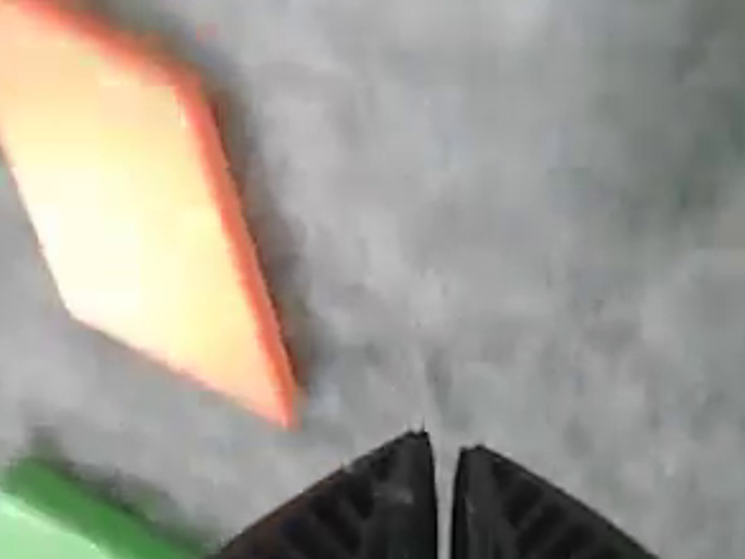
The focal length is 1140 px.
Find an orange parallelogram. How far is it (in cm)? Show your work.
Position in the image: (108, 130)
Edges: (30, 220), (219, 145)
Span in the image = √((219 - 30)² + (220 - 145)²) = 203 px
Physical span ≈ 2.7 cm
Distance from the camera = focal length × physical span / span in the image = 1140 × 2.7 / 203 = 15.2 cm
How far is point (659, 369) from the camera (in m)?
0.16
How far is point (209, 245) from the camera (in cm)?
15.0
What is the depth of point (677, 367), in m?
0.16
